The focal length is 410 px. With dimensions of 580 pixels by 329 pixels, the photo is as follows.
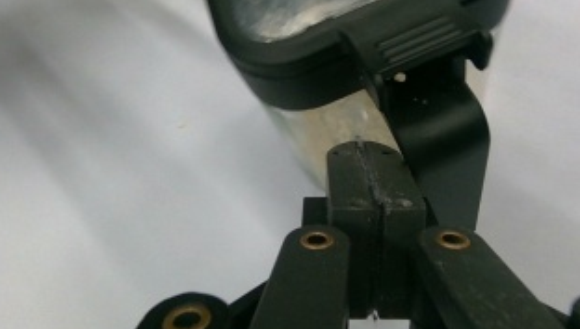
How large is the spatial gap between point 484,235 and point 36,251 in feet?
0.636

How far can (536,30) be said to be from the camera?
16.3 centimetres

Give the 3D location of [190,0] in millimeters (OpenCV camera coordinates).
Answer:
(-58, -96, 241)

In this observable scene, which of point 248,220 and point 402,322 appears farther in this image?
point 248,220

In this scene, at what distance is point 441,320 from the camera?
0.205 ft

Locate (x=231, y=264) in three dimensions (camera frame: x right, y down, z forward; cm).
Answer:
(-2.3, 3.9, 16.3)

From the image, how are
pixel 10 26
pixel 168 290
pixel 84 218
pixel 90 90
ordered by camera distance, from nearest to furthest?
pixel 168 290 < pixel 84 218 < pixel 90 90 < pixel 10 26

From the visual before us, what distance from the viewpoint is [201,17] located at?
0.760ft

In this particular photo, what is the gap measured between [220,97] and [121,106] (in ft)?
0.186

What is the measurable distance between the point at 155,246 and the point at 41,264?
57mm

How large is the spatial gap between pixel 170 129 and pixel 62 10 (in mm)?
142

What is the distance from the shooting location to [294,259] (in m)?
0.066

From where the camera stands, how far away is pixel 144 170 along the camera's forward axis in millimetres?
197

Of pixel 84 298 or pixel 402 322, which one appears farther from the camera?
pixel 84 298

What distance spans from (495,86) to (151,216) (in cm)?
15.7

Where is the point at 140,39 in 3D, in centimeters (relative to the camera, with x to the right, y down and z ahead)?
(-8.5, -7.2, 23.9)

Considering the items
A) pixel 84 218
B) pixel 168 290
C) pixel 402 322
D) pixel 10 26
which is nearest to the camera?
pixel 402 322

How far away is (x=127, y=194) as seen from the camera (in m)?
0.194

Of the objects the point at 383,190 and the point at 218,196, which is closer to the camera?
the point at 383,190

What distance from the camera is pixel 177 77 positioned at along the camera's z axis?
21.7 centimetres

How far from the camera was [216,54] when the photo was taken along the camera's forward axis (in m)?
0.216

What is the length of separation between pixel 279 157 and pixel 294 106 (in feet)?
0.245

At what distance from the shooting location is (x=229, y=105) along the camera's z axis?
0.198 metres
